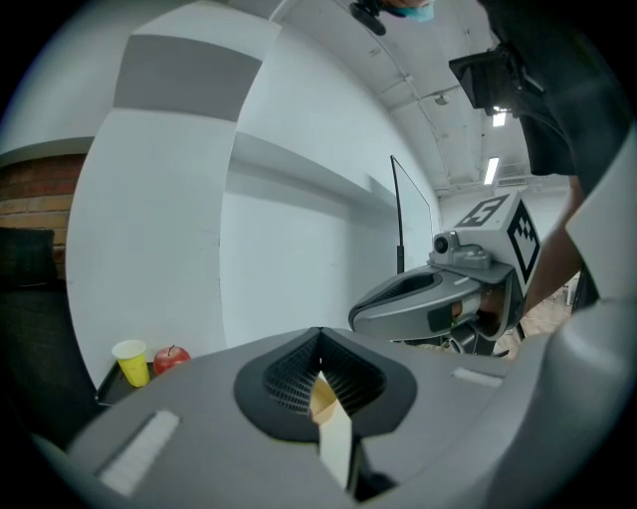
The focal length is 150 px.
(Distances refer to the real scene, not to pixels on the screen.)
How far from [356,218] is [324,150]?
0.499 meters

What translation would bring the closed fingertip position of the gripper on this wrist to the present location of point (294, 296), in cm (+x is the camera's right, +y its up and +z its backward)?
(-11.3, -14.0, -54.3)

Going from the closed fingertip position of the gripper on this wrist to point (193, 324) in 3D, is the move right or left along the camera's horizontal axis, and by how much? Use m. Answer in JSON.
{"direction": "left", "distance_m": 0.290}

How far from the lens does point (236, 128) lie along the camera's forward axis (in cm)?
34.1

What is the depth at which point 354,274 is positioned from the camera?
94.9 cm

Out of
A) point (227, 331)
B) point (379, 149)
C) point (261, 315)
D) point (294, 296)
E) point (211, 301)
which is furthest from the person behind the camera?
point (379, 149)

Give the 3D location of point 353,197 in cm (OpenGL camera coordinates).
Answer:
(22.8, 35.6, -89.9)

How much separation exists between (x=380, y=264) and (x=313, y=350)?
1.221m

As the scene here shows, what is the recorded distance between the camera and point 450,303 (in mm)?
78

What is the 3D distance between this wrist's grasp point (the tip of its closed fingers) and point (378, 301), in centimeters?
4.4

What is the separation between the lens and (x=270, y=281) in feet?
1.905

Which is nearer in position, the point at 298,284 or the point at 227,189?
the point at 227,189

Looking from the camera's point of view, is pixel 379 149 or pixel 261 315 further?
pixel 379 149

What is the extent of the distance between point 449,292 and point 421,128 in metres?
2.936

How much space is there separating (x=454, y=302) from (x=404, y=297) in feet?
0.118

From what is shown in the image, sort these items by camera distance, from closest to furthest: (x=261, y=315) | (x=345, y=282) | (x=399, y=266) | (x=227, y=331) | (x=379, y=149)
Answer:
(x=227, y=331) < (x=261, y=315) < (x=399, y=266) < (x=345, y=282) < (x=379, y=149)

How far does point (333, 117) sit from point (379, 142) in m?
0.602

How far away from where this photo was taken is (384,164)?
104.8 cm

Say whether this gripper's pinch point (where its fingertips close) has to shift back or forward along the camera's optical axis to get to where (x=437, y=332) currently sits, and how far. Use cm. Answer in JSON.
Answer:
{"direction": "back", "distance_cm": 2.6}

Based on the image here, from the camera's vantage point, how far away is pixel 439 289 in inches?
3.62

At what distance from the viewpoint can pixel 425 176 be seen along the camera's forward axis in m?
2.495

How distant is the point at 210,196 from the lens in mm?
303

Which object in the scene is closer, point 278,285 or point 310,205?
point 278,285

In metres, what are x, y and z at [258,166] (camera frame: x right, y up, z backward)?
(-0.244, 0.360, -0.545)

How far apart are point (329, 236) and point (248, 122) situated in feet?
2.035

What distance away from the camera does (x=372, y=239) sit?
111.0 cm

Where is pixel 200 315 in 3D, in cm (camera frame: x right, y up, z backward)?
(-26.7, -14.2, -27.9)
